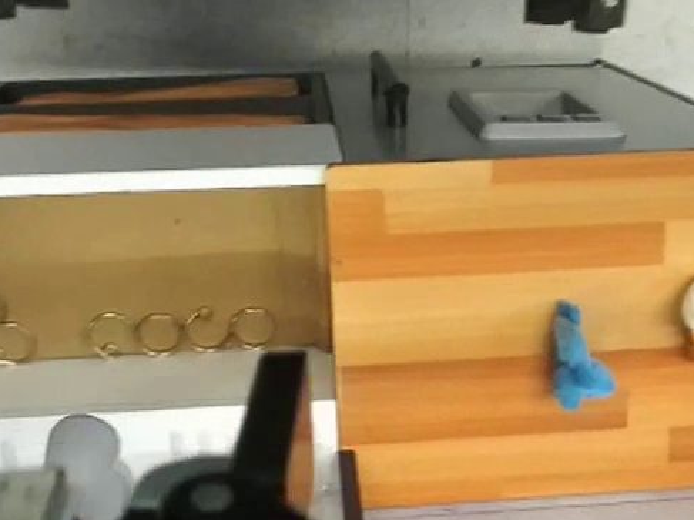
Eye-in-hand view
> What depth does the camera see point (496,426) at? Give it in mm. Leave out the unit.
702
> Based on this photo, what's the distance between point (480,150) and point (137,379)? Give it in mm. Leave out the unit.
293
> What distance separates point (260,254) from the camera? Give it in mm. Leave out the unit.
764
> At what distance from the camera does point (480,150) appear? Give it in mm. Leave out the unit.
690
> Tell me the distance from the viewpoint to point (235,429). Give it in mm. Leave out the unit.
709
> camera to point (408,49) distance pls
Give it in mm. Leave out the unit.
1168
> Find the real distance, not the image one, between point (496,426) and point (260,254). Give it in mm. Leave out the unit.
211
